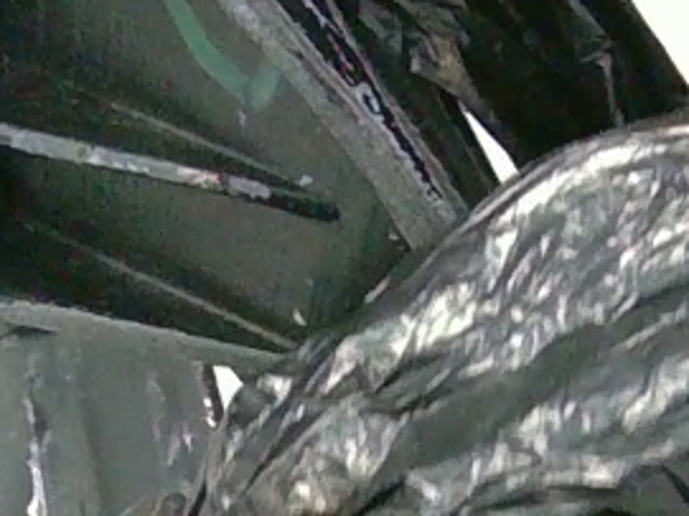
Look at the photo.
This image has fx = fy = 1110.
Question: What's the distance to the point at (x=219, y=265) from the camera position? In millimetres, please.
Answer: 132 mm or so.

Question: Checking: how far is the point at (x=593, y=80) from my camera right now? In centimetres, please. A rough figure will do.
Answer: 12 cm.

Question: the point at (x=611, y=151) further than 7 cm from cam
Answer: yes

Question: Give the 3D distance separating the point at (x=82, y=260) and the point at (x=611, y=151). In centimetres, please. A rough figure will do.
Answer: I'd say 7 cm.

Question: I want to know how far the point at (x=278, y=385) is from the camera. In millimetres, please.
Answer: It's about 106 mm away.

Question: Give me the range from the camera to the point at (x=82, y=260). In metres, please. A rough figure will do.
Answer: Looks like 0.14 m.

